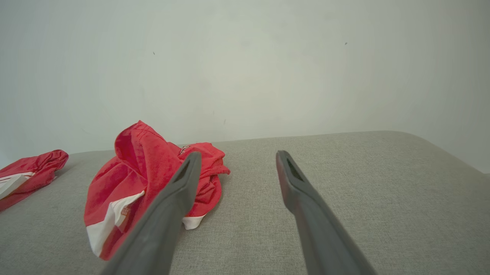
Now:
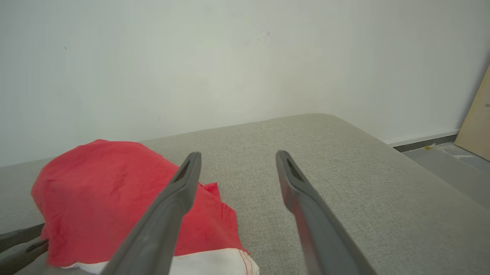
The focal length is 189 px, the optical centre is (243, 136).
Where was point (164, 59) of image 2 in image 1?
[236, 66]
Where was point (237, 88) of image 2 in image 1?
[304, 98]
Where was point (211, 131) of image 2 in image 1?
[279, 140]
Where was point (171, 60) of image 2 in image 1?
[243, 68]
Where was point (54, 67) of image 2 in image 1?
[143, 71]
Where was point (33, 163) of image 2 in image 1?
hidden
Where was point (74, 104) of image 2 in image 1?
[155, 103]
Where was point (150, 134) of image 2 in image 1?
[214, 136]
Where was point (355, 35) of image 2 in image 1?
[446, 46]
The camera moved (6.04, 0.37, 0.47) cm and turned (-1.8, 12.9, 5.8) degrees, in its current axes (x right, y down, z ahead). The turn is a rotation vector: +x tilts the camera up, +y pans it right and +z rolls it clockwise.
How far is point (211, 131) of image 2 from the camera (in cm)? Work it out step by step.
In image 1: (279, 140)
Lens distortion: small
Corrected for the turn = (279, 140) rotated by (1.8, -12.9, -5.8) degrees = (236, 133)
Parallax in x = 236 − 211 = 25 px
Pixels from centre = 236 − 243 = -7 px
Depth = (focal length × move right − pixels from centre × move ahead) ÷ parallax = (189 × 6.04 − (-7) × 0.47) ÷ 25 = (1141.56 − (-3.29)) ÷ 25 = 1144.85 ÷ 25 = 45.8 cm
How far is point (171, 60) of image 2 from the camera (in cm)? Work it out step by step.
In image 1: (243, 68)
Lens distortion: small
Corrected for the turn = (243, 68) rotated by (1.8, -12.9, -5.8) degrees = (192, 62)
Parallax in x = 192 − 171 = 21 px
Pixels from centre = 192 − 243 = -51 px
Depth = (focal length × move right − pixels from centre × move ahead) ÷ parallax = (189 × 6.04 − (-51) × 0.47) ÷ 21 = (1141.56 − (-23.97)) ÷ 21 = 1165.53 ÷ 21 = 55.5 cm
